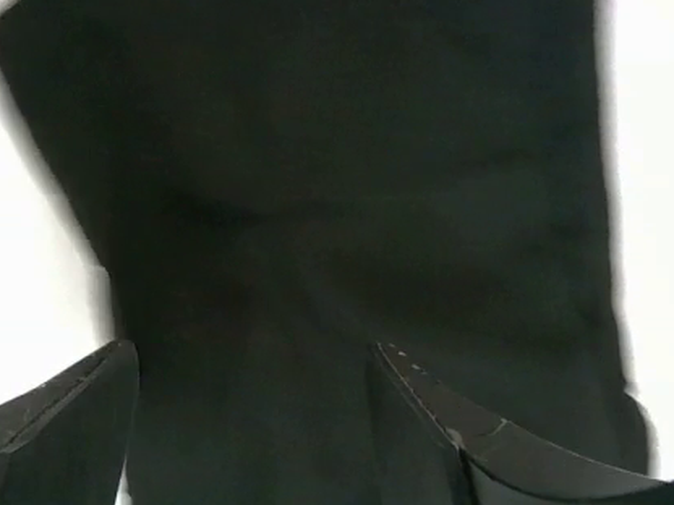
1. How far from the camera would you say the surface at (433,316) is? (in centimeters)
25.6
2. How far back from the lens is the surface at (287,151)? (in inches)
9.0
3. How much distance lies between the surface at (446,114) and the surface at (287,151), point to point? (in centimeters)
6.3
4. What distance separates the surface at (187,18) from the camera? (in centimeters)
21.1
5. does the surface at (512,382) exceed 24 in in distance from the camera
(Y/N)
N.
